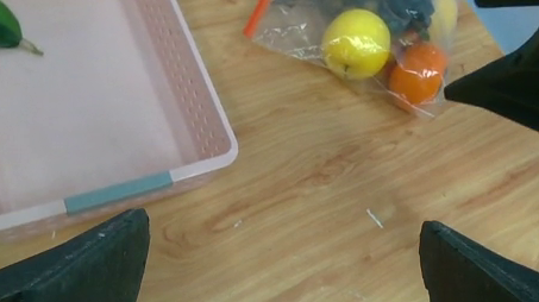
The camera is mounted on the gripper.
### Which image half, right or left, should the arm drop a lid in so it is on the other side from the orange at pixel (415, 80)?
left

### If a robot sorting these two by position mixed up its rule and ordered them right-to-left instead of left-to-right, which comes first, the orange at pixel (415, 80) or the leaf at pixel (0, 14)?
the orange

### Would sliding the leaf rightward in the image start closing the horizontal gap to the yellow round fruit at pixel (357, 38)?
yes

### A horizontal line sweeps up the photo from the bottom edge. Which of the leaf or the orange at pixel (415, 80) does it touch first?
the orange

